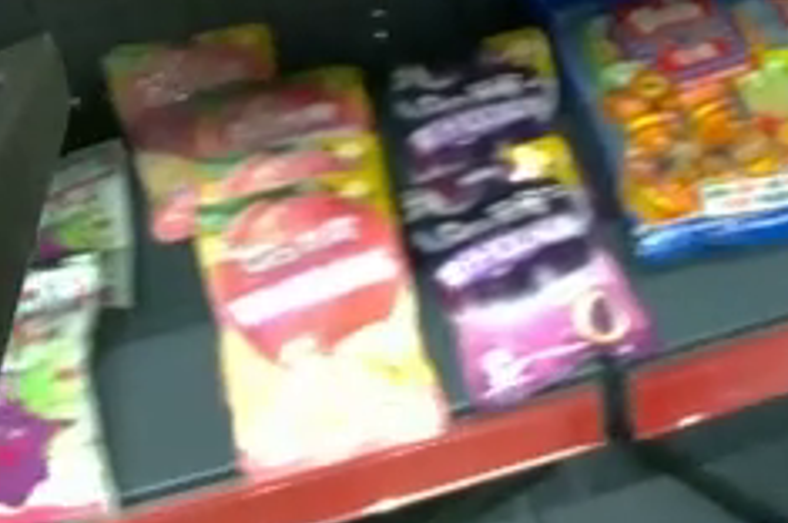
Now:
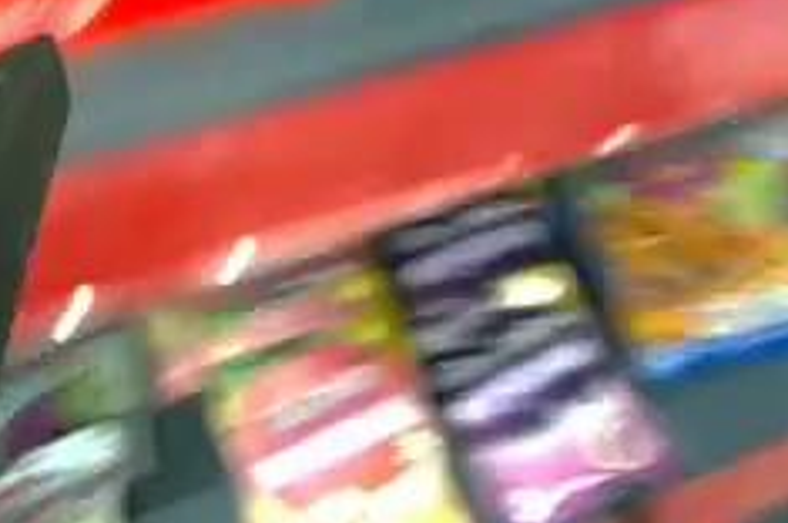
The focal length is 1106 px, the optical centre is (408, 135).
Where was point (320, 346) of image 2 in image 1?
[304, 197]
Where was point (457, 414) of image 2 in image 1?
[436, 272]
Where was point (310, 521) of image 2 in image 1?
[278, 361]
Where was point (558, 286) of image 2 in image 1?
[552, 159]
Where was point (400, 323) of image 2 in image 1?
[390, 183]
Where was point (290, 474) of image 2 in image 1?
[262, 314]
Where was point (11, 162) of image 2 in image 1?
on the gripper
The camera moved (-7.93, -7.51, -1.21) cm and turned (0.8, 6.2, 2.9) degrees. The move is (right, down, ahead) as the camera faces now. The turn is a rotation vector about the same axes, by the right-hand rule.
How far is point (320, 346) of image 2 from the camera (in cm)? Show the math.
In image 1: (304, 197)
Lens distortion: small
Corrected for the turn = (304, 197) rotated by (-0.8, -6.2, -2.9) degrees = (185, 222)
Shift in x = 185 - 320 = -135 px
Pixels from centre = 185 - 408 = -223 px
Depth = (focal length · move right - pixels from centre · move ahead) / shift = (1106 · (-7.93) - (-223) · (-1.21)) / (-135) = (-8770.58 - 269.83) / (-135) = -9040.41 / (-135) = 67.0 cm
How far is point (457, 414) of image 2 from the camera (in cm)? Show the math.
In image 1: (436, 272)
Lens distortion: small
Corrected for the turn = (436, 272) rotated by (-0.8, -6.2, -2.9) degrees = (323, 290)
Shift in x = 323 - 457 = -134 px
Pixels from centre = 323 - 408 = -85 px
Depth = (focal length · move right - pixels from centre · move ahead) / shift = (1106 · (-7.93) - (-85) · (-1.21)) / (-134) = (-8770.58 - 102.85) / (-134) = -8873.43 / (-134) = 66.2 cm
